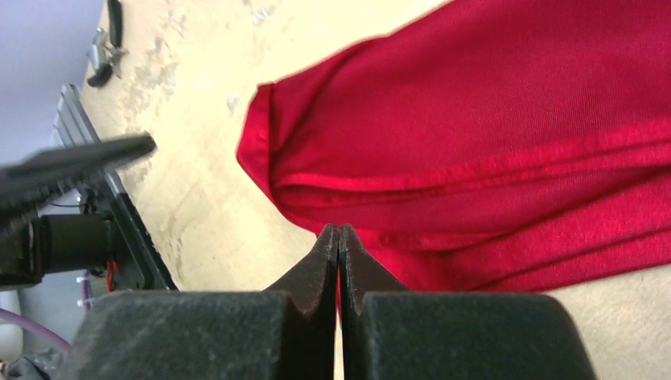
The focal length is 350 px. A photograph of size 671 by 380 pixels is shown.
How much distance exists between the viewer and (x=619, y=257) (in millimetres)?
127

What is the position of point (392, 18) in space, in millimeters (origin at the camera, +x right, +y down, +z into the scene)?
(28, -100, 192)

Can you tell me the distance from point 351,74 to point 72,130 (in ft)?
1.718

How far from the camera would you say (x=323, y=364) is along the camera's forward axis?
6.3 cm

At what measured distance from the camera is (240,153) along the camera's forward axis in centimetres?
20.4

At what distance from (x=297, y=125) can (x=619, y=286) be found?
0.575 ft

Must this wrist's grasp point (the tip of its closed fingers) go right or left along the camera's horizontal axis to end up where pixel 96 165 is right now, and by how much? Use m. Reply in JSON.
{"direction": "left", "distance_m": 0.111}

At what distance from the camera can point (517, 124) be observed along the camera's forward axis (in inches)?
5.89

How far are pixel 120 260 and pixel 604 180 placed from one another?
429mm

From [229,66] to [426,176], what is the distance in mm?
200

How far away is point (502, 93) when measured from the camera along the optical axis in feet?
0.502

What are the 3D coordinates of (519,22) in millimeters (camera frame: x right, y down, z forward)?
(76, -74, 145)

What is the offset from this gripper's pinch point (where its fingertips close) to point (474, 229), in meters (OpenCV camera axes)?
(0.063, 0.000, 0.008)

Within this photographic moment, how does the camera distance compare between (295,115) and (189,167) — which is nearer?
(295,115)

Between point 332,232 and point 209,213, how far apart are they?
0.649 ft

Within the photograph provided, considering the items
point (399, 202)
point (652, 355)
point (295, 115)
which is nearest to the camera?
point (652, 355)

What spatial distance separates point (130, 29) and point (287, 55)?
0.282 m

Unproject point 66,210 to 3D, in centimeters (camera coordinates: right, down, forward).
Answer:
(-37.2, 1.9, 45.8)

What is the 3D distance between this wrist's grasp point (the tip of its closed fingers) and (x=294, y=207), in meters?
0.069

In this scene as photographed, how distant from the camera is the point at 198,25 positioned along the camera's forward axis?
312mm

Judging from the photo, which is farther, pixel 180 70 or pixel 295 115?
pixel 180 70

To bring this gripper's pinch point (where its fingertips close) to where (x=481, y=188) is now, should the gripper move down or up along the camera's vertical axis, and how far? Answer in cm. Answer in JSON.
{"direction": "up", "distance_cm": 1.9}

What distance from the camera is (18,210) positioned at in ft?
0.441

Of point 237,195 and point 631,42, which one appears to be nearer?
point 631,42

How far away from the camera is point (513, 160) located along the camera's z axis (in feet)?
0.485

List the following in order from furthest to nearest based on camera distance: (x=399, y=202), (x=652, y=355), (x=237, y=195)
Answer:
(x=237, y=195) > (x=399, y=202) > (x=652, y=355)

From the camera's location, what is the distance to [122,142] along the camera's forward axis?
16.5cm
